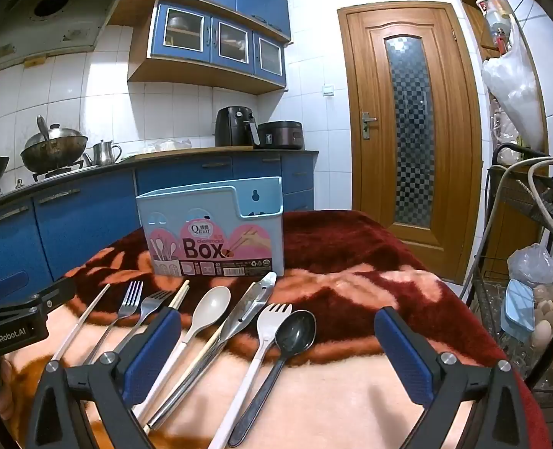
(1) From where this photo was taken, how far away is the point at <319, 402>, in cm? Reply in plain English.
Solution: Along the camera's viewing axis, the point at <319, 402> is 10.8 cm out.
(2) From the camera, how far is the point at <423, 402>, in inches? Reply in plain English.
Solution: The range from the camera to the point at <423, 402> is 1.9 in.
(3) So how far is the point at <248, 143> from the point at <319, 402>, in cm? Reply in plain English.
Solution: The point at <248, 143> and the point at <319, 402> sit about 134.9 cm from each other.
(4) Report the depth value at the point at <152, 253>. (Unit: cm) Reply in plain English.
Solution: Along the camera's viewing axis, the point at <152, 253> is 28.5 cm out.
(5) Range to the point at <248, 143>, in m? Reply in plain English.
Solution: The point at <248, 143> is at a depth of 1.311 m.
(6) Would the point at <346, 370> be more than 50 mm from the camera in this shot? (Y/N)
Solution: Y
